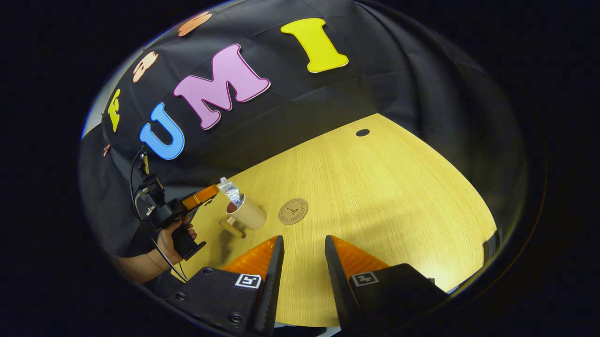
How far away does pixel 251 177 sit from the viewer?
0.696 metres

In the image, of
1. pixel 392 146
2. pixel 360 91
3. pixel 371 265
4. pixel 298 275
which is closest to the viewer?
pixel 371 265

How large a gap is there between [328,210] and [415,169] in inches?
9.37

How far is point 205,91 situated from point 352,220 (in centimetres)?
72.7

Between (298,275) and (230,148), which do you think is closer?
(298,275)

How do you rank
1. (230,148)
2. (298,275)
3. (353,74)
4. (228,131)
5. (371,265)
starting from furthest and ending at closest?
1. (230,148)
2. (228,131)
3. (353,74)
4. (298,275)
5. (371,265)

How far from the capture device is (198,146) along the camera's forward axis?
25.11 inches

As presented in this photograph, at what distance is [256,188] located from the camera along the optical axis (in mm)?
591

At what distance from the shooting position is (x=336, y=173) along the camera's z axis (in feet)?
1.385

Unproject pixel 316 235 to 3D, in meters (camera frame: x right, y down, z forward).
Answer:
(0.032, 0.149, 0.292)

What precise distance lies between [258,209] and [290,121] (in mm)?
438

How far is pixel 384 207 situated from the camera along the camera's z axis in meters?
0.264

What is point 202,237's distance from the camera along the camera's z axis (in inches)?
19.33

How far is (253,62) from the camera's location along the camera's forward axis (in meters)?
0.407

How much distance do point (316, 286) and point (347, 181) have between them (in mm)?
287

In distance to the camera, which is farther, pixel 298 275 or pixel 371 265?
pixel 298 275

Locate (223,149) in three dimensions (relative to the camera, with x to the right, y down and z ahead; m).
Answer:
(-0.388, -0.135, 0.683)

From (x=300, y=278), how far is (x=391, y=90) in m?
0.802

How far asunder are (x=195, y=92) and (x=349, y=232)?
2.531ft

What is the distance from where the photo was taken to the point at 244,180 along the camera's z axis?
2.340 feet

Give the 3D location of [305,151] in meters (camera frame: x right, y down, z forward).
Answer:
(0.022, -0.100, 0.625)

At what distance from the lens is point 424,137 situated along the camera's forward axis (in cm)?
49.9

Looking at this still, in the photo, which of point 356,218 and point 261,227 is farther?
point 261,227
